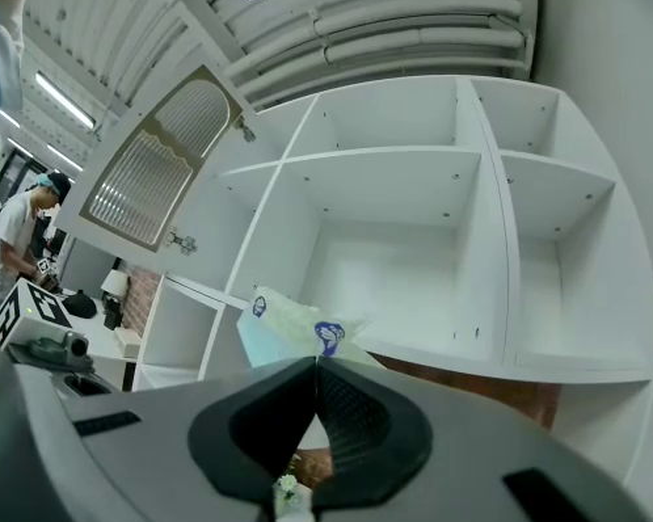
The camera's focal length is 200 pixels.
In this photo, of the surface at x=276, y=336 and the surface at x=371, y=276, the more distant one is the surface at x=371, y=276.
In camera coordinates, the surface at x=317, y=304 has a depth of 20.8 inches.
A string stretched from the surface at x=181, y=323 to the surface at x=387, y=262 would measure 23.8 inches.
